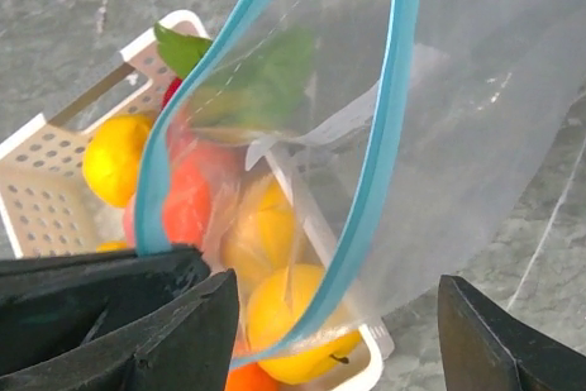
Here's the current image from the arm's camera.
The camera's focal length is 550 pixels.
Q1. What's the approach distance from the fingertips to the orange @ [115, 147]? Report lengths in mm. Digits only.
A1. 224

Q2. How far left or right should I steer the arm to line up with the white slotted basket @ [60, 223]? Report lengths in mm. Digits only. Use signs: + is right.
A2. -246

Q3. In this wrist-cam shot, is the orange @ [115, 147] on the left or the right side of the fingers?
A3. left

Q4. Tell me the distance from the viewpoint to the white slotted basket @ [60, 223]. Report lengths in mm. Digits only.
A4. 458

